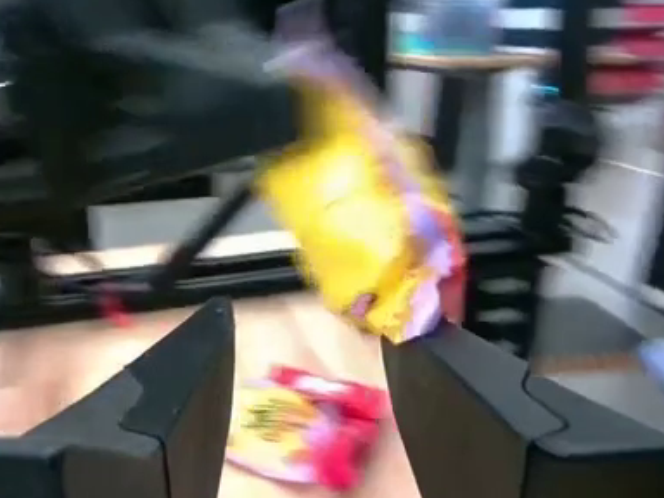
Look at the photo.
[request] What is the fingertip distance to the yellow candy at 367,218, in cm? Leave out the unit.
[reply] 2.3
